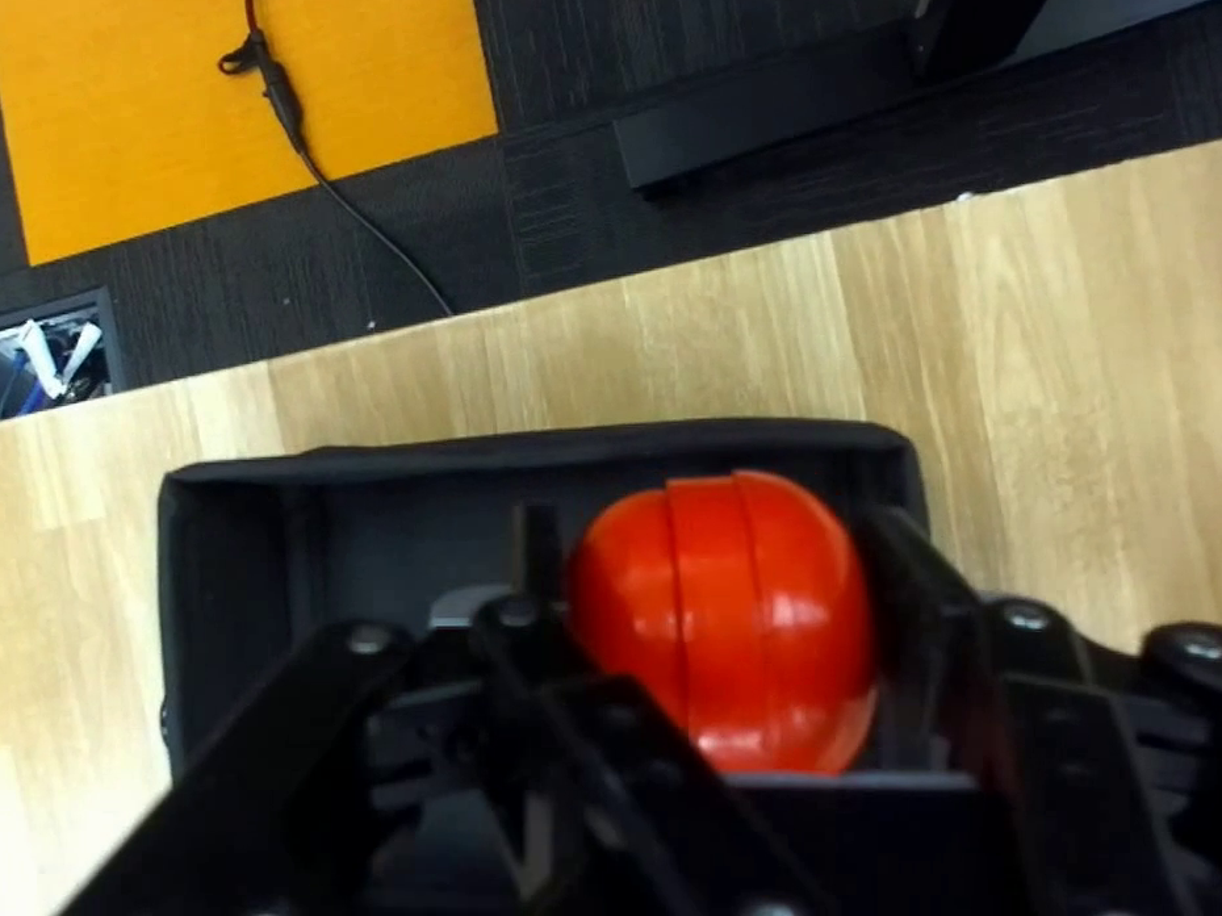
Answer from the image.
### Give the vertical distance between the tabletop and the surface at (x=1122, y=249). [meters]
roughly 0.000 m

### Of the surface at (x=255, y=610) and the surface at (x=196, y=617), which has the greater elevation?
the surface at (x=196, y=617)

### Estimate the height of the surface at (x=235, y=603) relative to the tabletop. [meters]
roughly 0.047 m

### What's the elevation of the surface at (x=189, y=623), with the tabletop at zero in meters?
roughly 0.065 m

